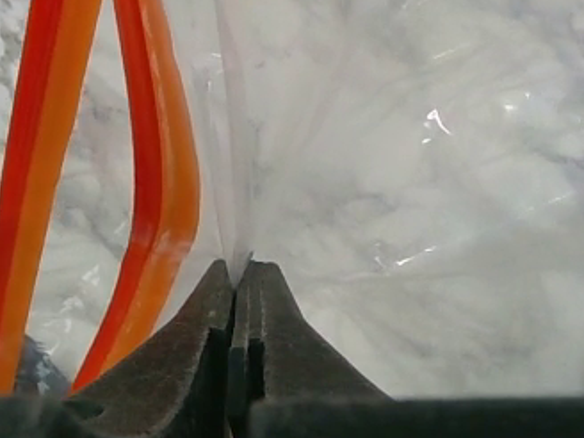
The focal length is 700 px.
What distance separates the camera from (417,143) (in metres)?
0.391

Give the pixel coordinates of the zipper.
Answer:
[235,269]

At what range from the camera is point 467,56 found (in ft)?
1.256

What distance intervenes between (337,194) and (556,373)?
0.489 feet

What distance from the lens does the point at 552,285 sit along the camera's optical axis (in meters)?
0.366

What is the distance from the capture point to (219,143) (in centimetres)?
46.0

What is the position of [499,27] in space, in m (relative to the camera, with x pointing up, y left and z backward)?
(0.104, -0.112, -0.377)

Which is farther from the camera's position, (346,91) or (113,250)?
(113,250)

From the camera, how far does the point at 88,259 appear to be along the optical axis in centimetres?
46.2

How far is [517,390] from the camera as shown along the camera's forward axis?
1.218 ft

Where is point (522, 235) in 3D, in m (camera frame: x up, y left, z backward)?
(-0.009, -0.121, -0.372)

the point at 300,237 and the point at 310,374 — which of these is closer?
the point at 310,374

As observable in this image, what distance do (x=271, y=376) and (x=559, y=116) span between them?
0.323 meters

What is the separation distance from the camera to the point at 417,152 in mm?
391

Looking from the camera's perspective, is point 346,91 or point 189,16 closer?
point 346,91

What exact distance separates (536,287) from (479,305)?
3.1 centimetres

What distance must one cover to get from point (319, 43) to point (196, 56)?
85mm

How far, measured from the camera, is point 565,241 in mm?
365
